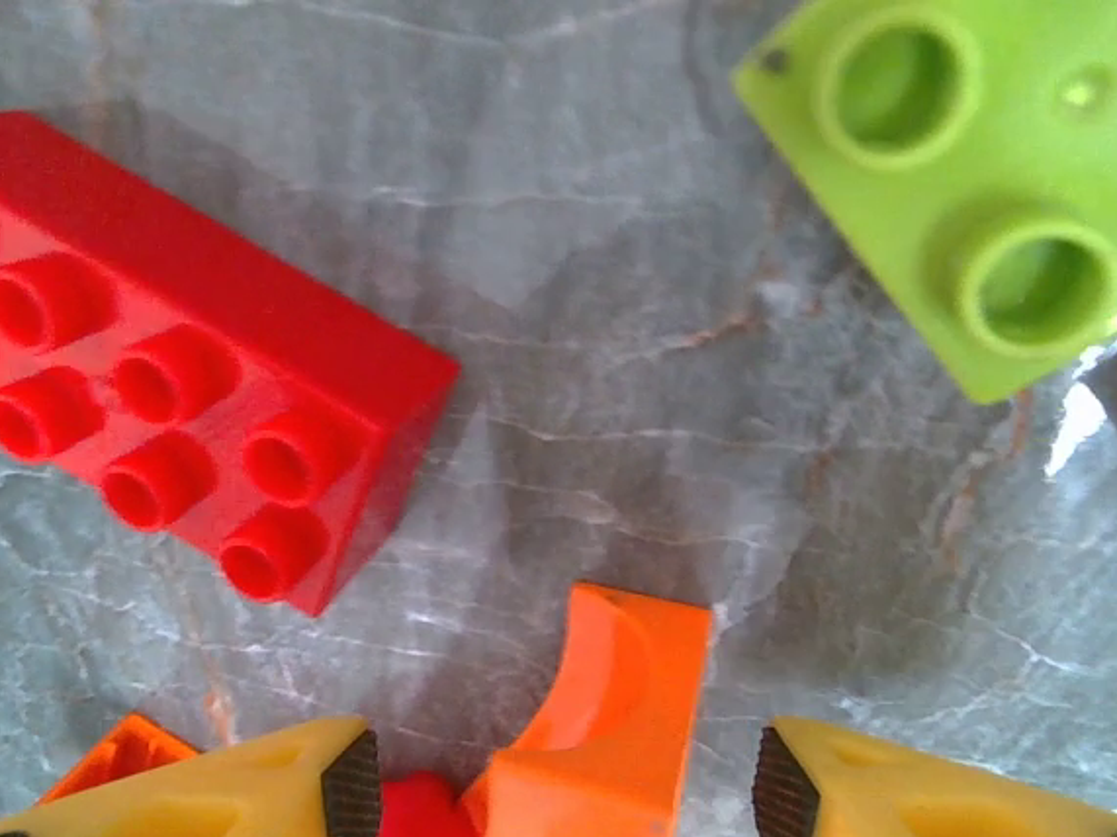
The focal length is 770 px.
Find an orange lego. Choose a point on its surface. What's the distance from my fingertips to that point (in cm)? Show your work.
Where the fingertips would meet: pixel (566, 750), depth: about 9.3 cm
Orange lego: pixel (570, 806), depth: about 7.7 cm
Forward = object depth - fingertip depth = 7.7 - 9.3 = -1.6 cm
Right of the fingertips: about 0.0 cm
Down from the fingertips: about -0.1 cm
Total distance = sqrt(forward^2 + right^2 + down^2) = sqrt((-1.6)^2 + 0.0^2 + (-0.1)^2) = 1.6 cm
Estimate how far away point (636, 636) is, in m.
0.095
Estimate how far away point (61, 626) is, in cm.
14.7
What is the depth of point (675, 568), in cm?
9.7
